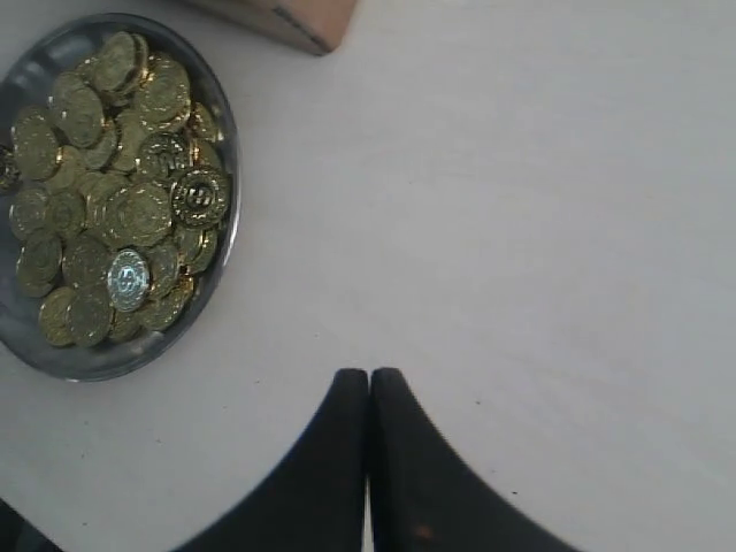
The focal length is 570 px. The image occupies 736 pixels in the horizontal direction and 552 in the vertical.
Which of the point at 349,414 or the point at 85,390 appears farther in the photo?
the point at 85,390

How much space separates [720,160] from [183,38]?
0.873 feet

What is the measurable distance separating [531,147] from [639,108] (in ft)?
0.14

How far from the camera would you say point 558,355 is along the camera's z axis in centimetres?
23.3

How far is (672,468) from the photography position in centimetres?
21.5

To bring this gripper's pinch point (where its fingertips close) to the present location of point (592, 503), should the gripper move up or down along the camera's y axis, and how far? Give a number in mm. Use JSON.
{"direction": "down", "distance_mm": 66}

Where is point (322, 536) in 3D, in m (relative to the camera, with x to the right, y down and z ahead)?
(-0.005, 0.031, 0.062)

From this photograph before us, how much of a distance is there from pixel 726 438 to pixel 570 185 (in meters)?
0.11

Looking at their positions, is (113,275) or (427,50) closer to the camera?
(427,50)

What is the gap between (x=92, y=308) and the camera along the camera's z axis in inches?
12.02

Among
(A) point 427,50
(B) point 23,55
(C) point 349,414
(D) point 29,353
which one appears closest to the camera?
(C) point 349,414

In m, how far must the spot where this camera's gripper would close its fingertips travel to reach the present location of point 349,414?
0.03

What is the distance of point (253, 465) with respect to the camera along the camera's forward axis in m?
0.28

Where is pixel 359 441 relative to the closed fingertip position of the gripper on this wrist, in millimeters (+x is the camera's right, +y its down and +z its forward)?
(-1, -3, -33)

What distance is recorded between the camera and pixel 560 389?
23.2cm

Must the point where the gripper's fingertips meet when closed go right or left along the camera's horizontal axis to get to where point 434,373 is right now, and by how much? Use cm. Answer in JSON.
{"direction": "right", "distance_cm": 3.1}

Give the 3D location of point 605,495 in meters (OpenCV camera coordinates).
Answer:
(0.093, 0.094, 0.223)

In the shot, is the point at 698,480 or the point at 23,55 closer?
the point at 698,480

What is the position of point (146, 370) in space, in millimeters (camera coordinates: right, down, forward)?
(-121, 64, 314)

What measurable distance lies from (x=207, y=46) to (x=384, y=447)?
0.943 ft

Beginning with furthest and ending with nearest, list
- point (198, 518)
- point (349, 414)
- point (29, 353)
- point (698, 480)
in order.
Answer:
1. point (29, 353)
2. point (198, 518)
3. point (698, 480)
4. point (349, 414)

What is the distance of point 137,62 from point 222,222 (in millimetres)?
102

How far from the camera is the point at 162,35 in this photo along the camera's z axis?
1.012ft

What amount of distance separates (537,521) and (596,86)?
0.18 metres

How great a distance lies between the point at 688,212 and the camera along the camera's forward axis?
0.722 ft

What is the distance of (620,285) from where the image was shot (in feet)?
0.74

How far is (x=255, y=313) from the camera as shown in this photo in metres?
0.29
